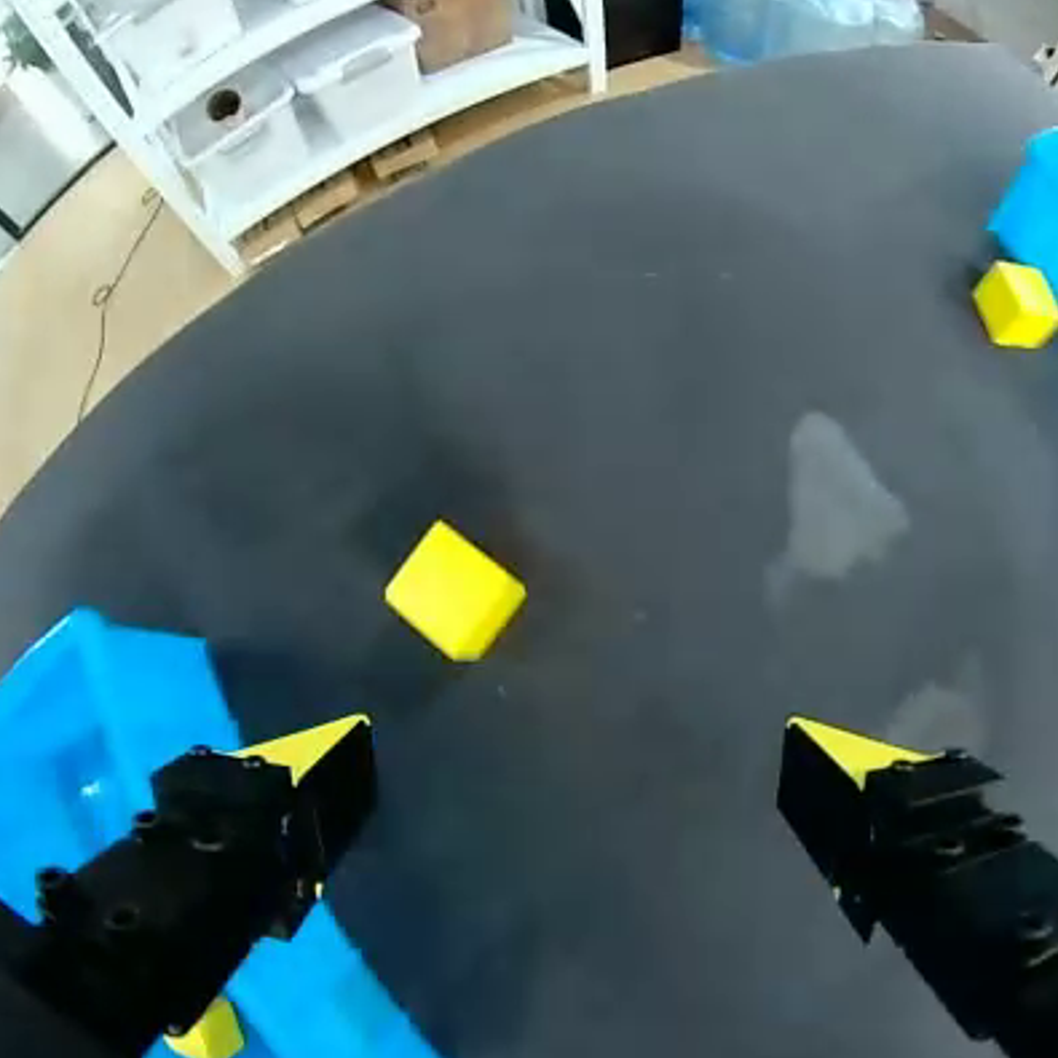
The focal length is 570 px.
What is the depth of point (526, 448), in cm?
21.0
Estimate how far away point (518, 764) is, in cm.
18.1
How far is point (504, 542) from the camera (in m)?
0.202
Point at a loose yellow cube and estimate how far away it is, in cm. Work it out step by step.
Pixel: (451, 590)
Opposite edges: (423, 636), (485, 556)
Span in pixels = √((485 - 423)² + (636 - 556)²) = 101 px
Physical span ≈ 3.1 cm
Depth = focal length × physical span / span in pixels = 570 × 3.1 / 101 = 17.5 cm
